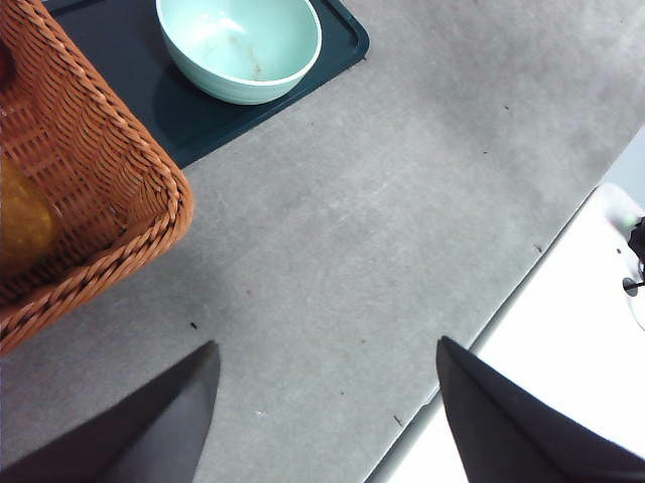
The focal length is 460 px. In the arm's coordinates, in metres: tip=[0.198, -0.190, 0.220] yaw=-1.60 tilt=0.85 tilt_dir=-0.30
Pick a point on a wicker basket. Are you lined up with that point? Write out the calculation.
Wicker basket: pixel (122, 196)
Where the gripper would land if lowered straight down: (243, 419)
Error right in the picture ~ -0.091 m
Error up in the picture ~ 0.128 m
Picture right, in the arm's axes = (cos(yaw), sin(yaw)) = (cos(-1.60), sin(-1.60)) = (-0.029, -1.000)
Picture up, in the arm's axes = (-sin(yaw), cos(yaw)) = (1.000, -0.029)
Move = error right * picture right + error up * picture up = -0.091 * (-0.029, -1.000) + 0.128 * (1.000, -0.029) = (0.131, 0.087) m
Goal = tip + move = (0.198, -0.190) + (0.131, 0.087) = (0.329, -0.103) m
Length of the move = sqrt(0.131**2 + 0.087**2) = 0.157 m
Lined up (within 0.02 m)? 0.157 >= 0.02, so no
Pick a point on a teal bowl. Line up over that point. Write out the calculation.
Teal bowl: pixel (245, 50)
Where the gripper would land if lowered straight down: (243, 419)
Error right in the picture ~ -0.024 m
Error up in the picture ~ 0.293 m
Picture right, in the arm's axes = (cos(yaw), sin(yaw)) = (cos(-1.60), sin(-1.60)) = (-0.029, -1.000)
Picture up, in the arm's axes = (-sin(yaw), cos(yaw)) = (1.000, -0.029)
Move = error right * picture right + error up * picture up = -0.024 * (-0.029, -1.000) + 0.293 * (1.000, -0.029) = (0.294, 0.016) m
Goal = tip + move = (0.198, -0.190) + (0.294, 0.016) = (0.492, -0.174) m
Length of the move = sqrt(0.294**2 + 0.016**2) = 0.294 m
Already lined up (within 0.02 m)? 0.294 >= 0.02, so no
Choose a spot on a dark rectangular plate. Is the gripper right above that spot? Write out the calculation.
Dark rectangular plate: pixel (117, 32)
Where the gripper would land if lowered straight down: (243, 419)
Error right in the picture ~ -0.122 m
Error up in the picture ~ 0.280 m
Picture right, in the arm's axes = (cos(yaw), sin(yaw)) = (cos(-1.60), sin(-1.60)) = (-0.029, -1.000)
Picture up, in the arm's axes = (-sin(yaw), cos(yaw)) = (1.000, -0.029)
Move = error right * picture right + error up * picture up = -0.122 * (-0.029, -1.000) + 0.280 * (1.000, -0.029) = (0.284, 0.114) m
Goal = tip + move = (0.198, -0.190) + (0.284, 0.114) = (0.482, -0.076) m
Length of the move = sqrt(0.284**2 + 0.114**2) = 0.306 m
Lined up (within 0.02 m)? 0.306 >= 0.02, so no
